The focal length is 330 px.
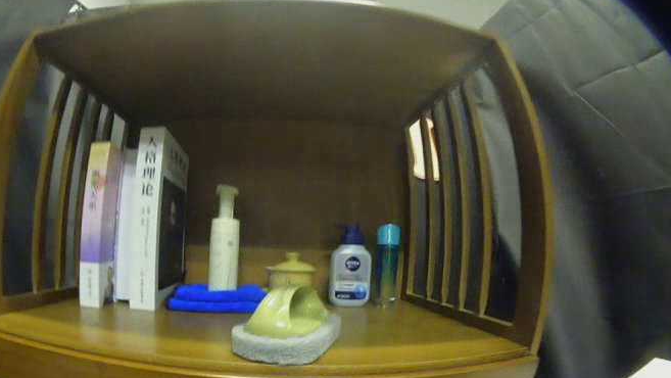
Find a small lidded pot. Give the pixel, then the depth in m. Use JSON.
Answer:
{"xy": [291, 271], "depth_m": 0.467}

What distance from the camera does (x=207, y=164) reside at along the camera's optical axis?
581mm

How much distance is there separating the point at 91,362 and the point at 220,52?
425 mm

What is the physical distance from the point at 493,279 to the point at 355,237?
0.225m

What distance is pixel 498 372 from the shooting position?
22.8 centimetres

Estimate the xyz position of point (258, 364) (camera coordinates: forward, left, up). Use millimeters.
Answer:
(209, 51, -147)

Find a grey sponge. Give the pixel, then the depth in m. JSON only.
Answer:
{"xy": [285, 343], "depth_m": 0.215}

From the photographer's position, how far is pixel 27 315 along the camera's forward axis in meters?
0.212

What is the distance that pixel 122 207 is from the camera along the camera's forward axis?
372 millimetres

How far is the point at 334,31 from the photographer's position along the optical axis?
36.6 cm

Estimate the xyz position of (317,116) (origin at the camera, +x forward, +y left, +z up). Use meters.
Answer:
(0.623, 0.028, 0.156)

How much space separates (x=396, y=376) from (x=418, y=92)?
46.2 centimetres

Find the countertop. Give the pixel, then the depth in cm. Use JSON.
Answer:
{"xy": [95, 329], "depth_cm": 22.5}

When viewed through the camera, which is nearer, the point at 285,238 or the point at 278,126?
the point at 285,238

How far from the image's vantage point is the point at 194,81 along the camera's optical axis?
0.456 metres

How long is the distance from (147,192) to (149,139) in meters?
0.086

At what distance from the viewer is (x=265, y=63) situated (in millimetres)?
434

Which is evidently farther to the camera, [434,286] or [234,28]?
[434,286]

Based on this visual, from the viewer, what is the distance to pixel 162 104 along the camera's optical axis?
516 mm

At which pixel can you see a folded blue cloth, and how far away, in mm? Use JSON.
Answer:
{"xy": [216, 296], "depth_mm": 378}

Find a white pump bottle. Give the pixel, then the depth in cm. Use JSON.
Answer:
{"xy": [225, 240], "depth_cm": 45.1}

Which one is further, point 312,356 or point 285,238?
point 285,238

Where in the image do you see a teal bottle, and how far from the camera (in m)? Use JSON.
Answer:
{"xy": [388, 262], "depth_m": 0.508}
